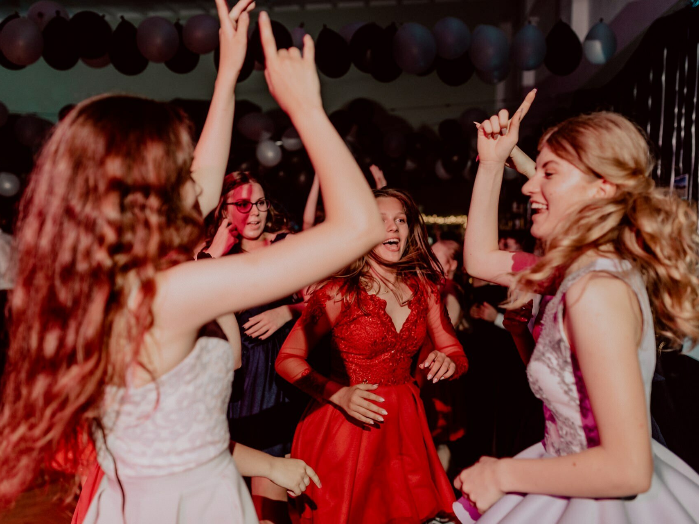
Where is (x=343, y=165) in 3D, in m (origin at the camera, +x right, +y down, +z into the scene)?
(-0.01, -0.16, 0.98)

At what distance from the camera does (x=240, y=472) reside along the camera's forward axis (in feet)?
4.35

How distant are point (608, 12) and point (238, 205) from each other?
5.37m

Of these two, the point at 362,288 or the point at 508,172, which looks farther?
the point at 508,172

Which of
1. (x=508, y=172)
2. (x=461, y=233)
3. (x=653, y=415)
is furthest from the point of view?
(x=461, y=233)

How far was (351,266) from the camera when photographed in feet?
7.89

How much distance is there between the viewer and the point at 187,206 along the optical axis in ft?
3.71

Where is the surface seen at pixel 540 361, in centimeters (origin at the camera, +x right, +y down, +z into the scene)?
(41, 22, 127)

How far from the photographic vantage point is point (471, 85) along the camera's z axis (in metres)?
9.40

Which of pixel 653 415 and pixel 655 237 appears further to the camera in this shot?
pixel 653 415

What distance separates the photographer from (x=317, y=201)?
6066mm

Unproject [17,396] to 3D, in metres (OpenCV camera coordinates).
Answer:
(-0.65, 0.26, 1.14)

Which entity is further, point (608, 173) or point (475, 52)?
point (475, 52)

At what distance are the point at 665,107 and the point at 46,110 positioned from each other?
903 cm

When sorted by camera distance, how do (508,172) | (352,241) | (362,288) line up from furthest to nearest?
(508,172) → (362,288) → (352,241)

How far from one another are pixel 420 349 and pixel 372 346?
742mm

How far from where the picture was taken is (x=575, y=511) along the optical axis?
1.15m

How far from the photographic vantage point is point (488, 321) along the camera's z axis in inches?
173

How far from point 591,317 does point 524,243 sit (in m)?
4.01

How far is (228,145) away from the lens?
4.89ft

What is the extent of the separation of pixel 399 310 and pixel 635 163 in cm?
129

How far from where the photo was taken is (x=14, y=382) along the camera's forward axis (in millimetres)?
1150

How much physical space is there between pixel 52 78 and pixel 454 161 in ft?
22.2
